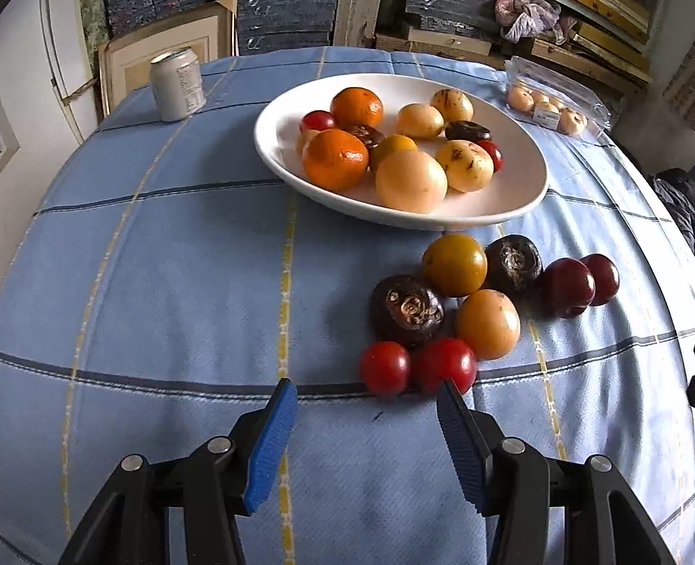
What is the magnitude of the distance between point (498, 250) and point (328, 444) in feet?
0.505

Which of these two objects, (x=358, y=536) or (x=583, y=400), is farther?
(x=583, y=400)

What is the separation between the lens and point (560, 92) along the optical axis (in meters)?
0.346

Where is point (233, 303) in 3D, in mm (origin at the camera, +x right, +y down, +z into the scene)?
(-69, 12, 181)

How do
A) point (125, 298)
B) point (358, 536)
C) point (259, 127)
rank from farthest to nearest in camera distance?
point (259, 127) → point (125, 298) → point (358, 536)

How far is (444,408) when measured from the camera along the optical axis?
0.102m

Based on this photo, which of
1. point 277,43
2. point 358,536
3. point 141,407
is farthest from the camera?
point 277,43

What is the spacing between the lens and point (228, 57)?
0.447 meters

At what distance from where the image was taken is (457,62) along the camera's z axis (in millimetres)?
442

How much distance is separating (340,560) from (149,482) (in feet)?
0.348

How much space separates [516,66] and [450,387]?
0.503 metres

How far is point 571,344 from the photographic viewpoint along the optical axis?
0.561 ft

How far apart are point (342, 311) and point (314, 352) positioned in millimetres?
29

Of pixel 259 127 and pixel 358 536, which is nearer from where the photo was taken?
pixel 358 536

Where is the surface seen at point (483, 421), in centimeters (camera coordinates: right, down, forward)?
(4.2, 4.3, 8.4)

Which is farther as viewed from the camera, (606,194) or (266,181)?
(606,194)

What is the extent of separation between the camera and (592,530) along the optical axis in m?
0.036

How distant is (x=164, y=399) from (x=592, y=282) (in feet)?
0.890

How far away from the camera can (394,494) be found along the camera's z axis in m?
0.126

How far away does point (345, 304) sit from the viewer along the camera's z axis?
182mm

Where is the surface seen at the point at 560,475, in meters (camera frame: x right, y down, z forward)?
(0.057, 0.051, 0.058)

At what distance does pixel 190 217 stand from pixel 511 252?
0.233 meters

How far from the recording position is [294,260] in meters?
0.198
